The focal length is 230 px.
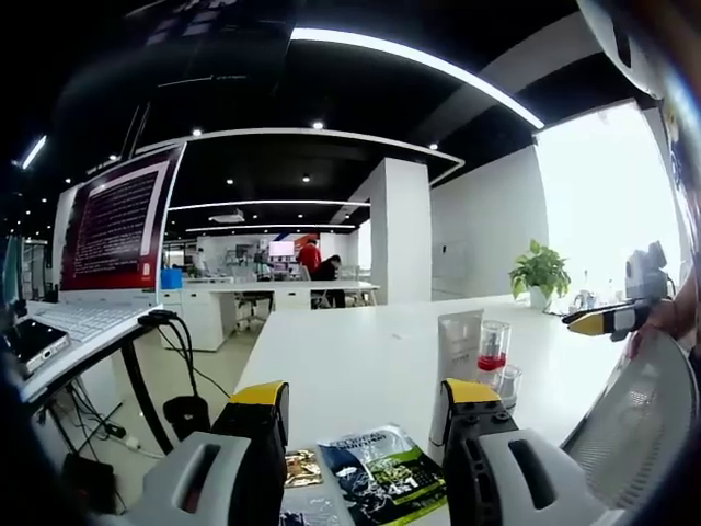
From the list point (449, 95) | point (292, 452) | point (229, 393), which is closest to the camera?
point (292, 452)

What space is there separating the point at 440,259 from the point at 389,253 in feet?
4.076

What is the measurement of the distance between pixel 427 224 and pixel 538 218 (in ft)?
5.138

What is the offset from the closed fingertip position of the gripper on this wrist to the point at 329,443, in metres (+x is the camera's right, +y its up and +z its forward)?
(-0.040, -0.168, 0.123)

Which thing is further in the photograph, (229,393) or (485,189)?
(485,189)

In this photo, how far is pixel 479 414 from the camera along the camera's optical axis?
0.203ft

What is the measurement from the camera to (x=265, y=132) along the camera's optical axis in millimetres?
2226

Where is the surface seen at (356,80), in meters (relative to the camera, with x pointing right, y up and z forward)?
(-0.050, 1.951, 1.675)

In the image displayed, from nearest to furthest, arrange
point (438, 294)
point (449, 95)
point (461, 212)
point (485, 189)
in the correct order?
point (449, 95)
point (485, 189)
point (461, 212)
point (438, 294)

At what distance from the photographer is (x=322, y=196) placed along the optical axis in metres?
4.775

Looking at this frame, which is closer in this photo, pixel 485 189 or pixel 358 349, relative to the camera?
pixel 358 349

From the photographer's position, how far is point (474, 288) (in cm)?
304.2

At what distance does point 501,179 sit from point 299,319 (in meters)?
3.011

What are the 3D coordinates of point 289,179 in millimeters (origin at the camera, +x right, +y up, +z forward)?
(-1336, 1830, 3886)

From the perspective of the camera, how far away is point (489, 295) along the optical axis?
2788 mm

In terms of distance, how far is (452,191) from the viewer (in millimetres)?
3445

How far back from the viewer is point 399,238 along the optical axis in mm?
3035

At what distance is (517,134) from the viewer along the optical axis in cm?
198.3

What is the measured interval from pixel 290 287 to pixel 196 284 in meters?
1.560

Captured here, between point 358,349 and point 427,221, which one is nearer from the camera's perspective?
point 358,349

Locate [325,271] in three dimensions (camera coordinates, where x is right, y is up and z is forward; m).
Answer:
(-0.611, 0.109, 3.938)

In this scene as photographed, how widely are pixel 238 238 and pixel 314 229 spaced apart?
6.254 feet

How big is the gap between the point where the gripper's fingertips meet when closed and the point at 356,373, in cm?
39.0

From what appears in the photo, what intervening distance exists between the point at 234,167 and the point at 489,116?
3.829 m

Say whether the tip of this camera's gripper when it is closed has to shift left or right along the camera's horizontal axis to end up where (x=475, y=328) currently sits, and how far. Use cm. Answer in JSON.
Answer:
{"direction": "right", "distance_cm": 11.8}

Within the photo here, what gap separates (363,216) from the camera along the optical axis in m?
4.860

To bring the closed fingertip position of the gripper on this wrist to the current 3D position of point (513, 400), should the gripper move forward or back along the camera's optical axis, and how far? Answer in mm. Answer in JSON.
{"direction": "forward", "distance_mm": 60}
